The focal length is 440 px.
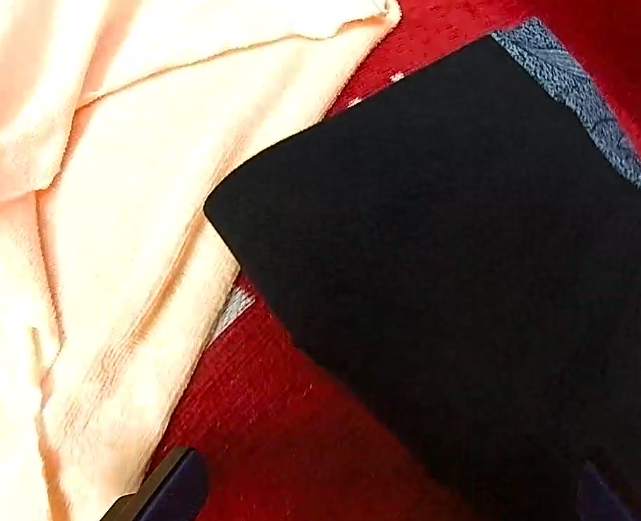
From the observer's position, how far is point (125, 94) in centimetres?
18.5

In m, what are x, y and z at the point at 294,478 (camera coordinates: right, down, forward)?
(-0.012, 0.082, 0.151)

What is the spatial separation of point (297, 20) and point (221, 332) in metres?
0.161

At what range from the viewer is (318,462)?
15.4 cm

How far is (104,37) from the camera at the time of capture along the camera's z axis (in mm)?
180

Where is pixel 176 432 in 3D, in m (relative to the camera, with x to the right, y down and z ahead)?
(-0.057, 0.063, 0.152)

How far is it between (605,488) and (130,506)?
112 millimetres

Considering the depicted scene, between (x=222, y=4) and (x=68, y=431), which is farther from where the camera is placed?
(x=222, y=4)

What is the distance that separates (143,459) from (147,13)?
0.689ft

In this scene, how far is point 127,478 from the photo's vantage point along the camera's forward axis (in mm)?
142

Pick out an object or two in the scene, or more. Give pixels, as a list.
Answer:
- cream towel (30, 138)
- black pants (496, 294)

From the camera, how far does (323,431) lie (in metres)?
0.158

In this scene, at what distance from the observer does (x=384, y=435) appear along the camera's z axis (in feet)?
0.524

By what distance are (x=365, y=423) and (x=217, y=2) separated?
0.219 meters

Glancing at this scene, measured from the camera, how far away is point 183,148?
183mm

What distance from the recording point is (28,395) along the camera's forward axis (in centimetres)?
14.1
